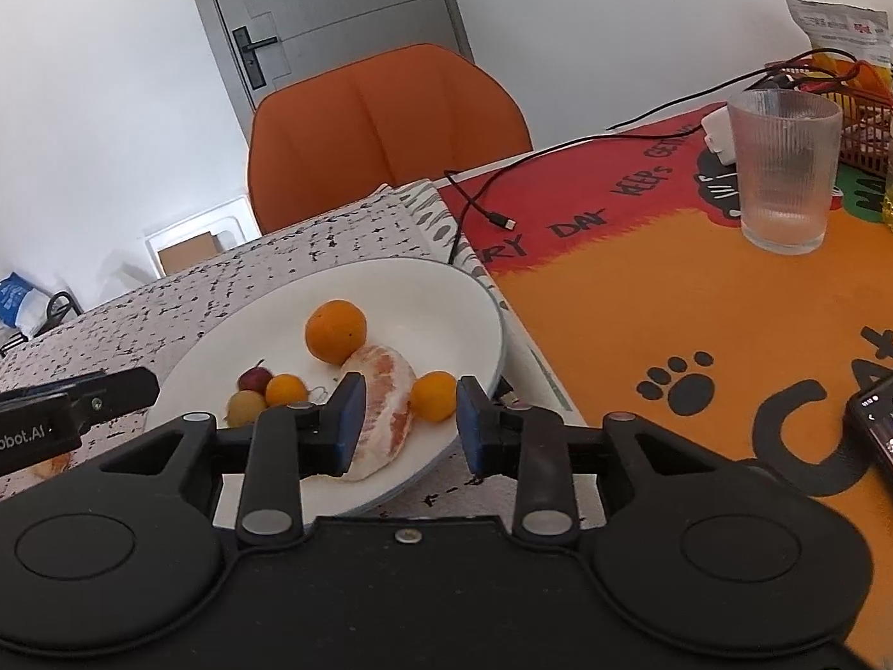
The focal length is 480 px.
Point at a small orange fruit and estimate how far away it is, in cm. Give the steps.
Pixel: (432, 397)
Endpoints: (432, 421), (433, 371)
Apparent span = √((433 − 432)² + (421 − 371)²) = 50 px
Physical span ≈ 2.3 cm
Distance = focal length × physical span ÷ apparent span = 480 × 2.3 ÷ 50 = 22.1 cm
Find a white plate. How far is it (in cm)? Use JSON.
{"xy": [432, 311], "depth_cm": 27.6}
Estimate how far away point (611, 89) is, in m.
0.910
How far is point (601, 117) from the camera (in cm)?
99.6
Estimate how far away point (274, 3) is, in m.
1.427
